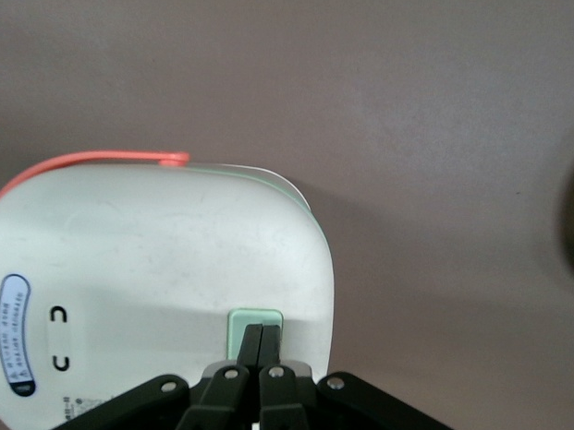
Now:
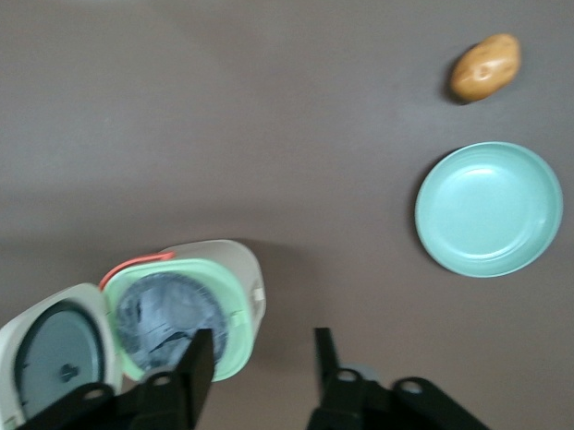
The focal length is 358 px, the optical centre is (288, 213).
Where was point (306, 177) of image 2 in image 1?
[422, 96]
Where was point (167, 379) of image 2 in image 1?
on the gripper
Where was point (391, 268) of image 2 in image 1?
[514, 273]
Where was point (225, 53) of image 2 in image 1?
out of view
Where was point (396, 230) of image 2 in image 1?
[540, 215]
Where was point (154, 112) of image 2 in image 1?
out of view
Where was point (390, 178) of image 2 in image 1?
[555, 129]
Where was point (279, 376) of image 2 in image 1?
hidden
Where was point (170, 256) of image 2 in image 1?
[180, 161]
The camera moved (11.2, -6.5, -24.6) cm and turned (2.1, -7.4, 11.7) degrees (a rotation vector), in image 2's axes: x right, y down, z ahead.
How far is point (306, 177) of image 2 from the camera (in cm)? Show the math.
Same point in image 1: (422, 96)
Lens distortion: small
Corrected for the turn = (422, 96) rotated by (-2.1, 7.4, -11.7) degrees = (448, 74)
Disparity in x = 448 - 306 = 142 px
Pixels from centre = 448 - 288 = 160 px
Depth = (focal length * move right - pixels from centre * move ahead) / disparity = (358 * 11.2 - 160 * (-24.6)) / 142 = (4009.6 - (-3936)) / 142 = 7945.6 / 142 = 56.0 cm
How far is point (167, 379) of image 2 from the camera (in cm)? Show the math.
Same point in image 1: it moves with the camera, so can't triangulate
Depth ~ 10.6 cm
